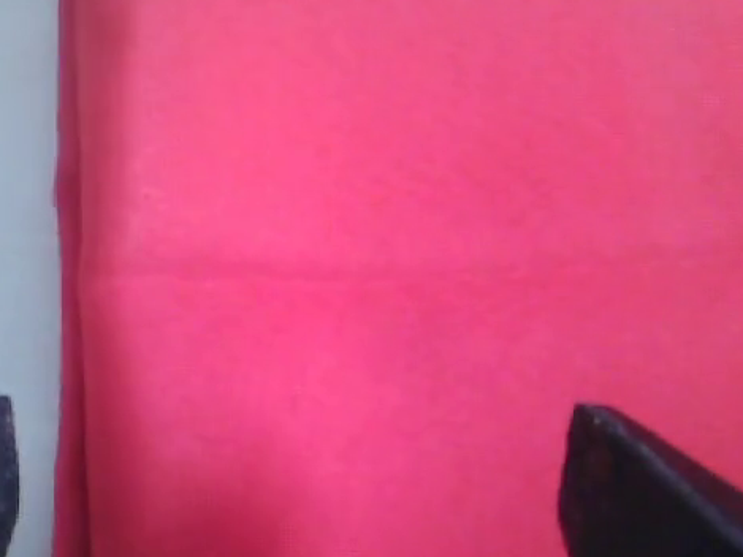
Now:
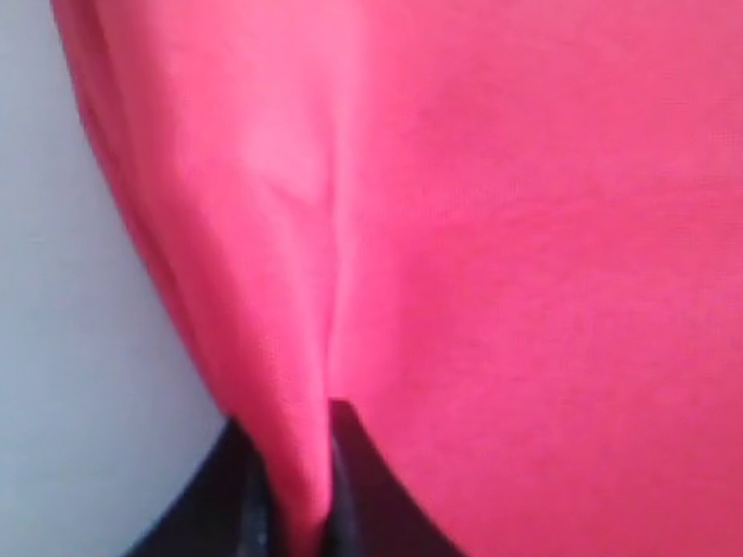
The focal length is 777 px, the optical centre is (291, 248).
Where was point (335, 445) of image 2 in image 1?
on the gripper
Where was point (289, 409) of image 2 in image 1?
moved
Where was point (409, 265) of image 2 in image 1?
[414, 318]
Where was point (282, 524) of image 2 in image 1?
on the gripper
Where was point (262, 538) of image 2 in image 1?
on the gripper
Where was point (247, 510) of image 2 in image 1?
on the gripper
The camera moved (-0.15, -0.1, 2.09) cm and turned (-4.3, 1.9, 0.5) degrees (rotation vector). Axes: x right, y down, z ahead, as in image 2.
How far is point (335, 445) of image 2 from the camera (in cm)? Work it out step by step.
Same point in image 1: it moves with the camera, so can't triangulate
Estimated depth ≈ 9.9 cm
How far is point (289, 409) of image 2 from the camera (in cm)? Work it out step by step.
Same point in image 1: it moved, so can't triangulate
Estimated depth ≈ 11.0 cm
